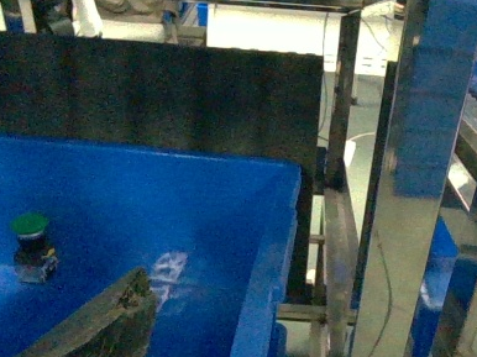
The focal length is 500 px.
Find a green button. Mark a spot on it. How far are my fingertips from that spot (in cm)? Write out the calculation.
Where the fingertips would meet: pixel (357, 286), depth ~ 10.1 cm
Green button: pixel (32, 246), depth ~ 54.4 cm
Ahead = object depth - fingertip depth = 54.4 - 10.1 = 44.3 cm
Right of the fingertips ~ -31.8 cm
Down from the fingertips ~ 5.7 cm
Distance = sqrt(ahead**2 + right**2 + down**2) = sqrt(44.3**2 + (-31.8)**2 + 5.7**2) = 54.8 cm
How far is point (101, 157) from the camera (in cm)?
53.1
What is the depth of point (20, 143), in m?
0.531
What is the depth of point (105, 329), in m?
0.082
